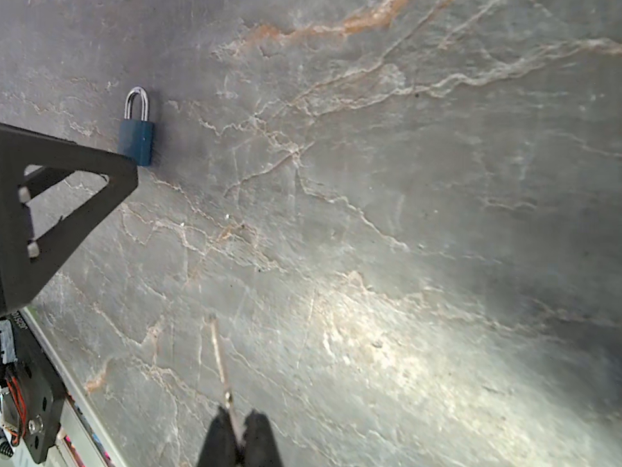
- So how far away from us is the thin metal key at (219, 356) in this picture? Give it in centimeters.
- That's 21.1 centimeters.
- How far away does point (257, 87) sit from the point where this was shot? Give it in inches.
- The camera is 7.5 inches from point (257, 87).
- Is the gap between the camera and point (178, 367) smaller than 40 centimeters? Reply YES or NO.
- YES
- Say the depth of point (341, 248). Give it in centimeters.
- Close to 17.4 centimeters.
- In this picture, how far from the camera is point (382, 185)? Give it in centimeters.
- I'd estimate 16.3 centimeters.
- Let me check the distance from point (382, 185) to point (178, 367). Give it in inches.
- I'd say 5.8 inches.
